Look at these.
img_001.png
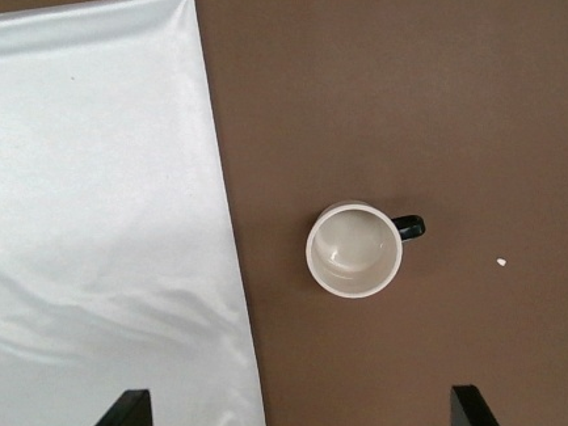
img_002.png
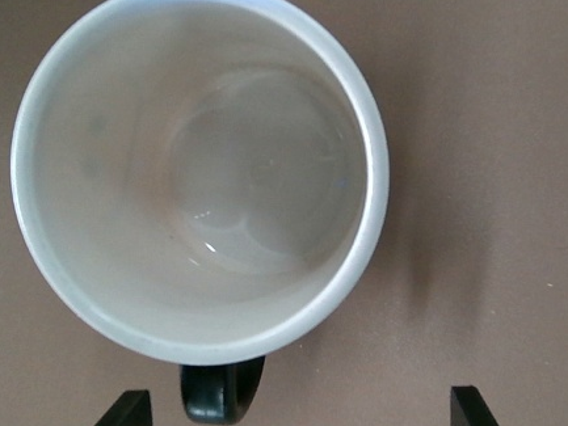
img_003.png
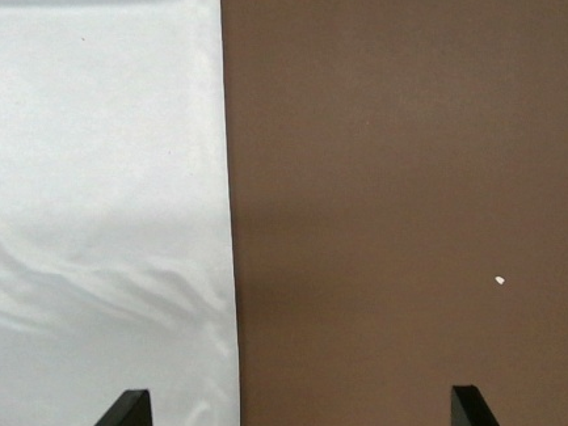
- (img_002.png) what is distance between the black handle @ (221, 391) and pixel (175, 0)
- 10.4 cm.
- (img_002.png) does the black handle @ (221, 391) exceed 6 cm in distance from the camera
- Yes.
